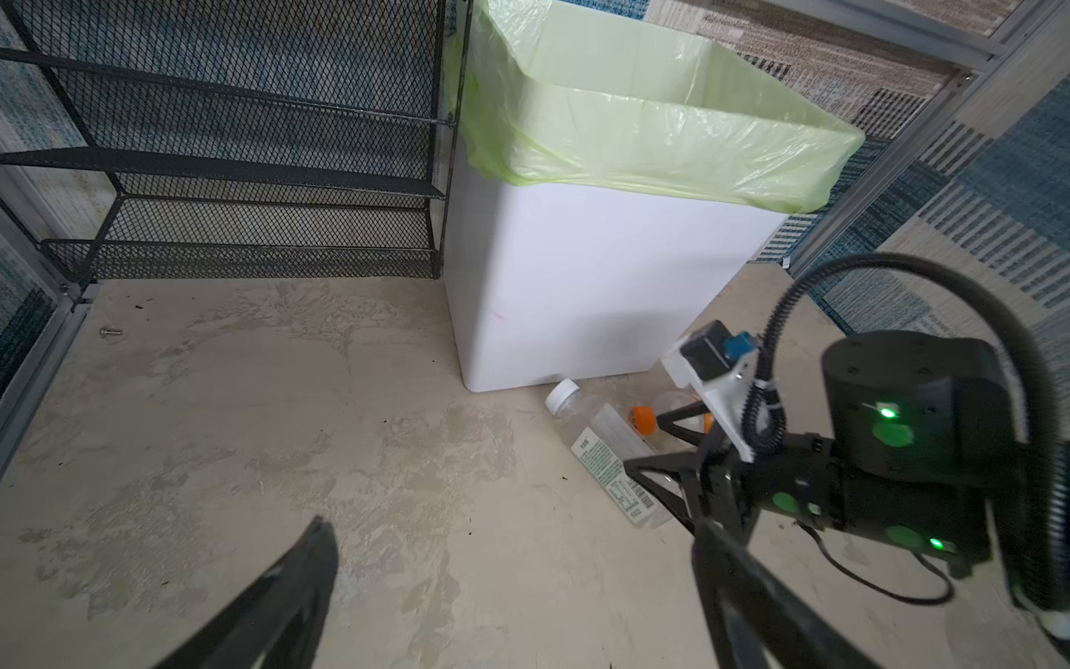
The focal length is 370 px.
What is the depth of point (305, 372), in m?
0.409
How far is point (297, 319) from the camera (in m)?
0.449
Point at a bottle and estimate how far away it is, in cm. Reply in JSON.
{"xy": [596, 433], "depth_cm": 39.7}
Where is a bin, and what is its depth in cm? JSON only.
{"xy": [637, 159], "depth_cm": 24.6}
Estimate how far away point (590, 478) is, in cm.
40.6
